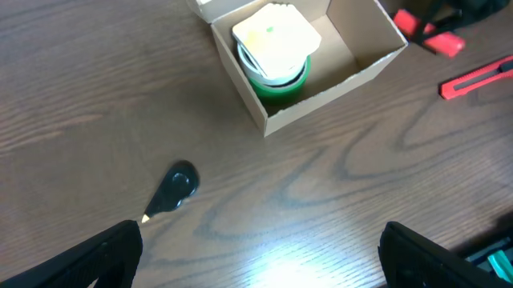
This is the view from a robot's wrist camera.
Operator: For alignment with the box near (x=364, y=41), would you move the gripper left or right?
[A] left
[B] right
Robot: [B]
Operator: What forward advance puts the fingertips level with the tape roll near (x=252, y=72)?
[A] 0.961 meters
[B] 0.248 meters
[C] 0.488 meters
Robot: [B]
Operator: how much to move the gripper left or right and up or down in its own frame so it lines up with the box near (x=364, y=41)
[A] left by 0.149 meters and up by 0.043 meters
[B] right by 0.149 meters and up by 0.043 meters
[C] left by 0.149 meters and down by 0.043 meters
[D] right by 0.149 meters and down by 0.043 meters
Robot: [B]
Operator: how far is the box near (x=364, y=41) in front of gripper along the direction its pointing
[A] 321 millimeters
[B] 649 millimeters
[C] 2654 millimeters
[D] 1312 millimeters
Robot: [A]
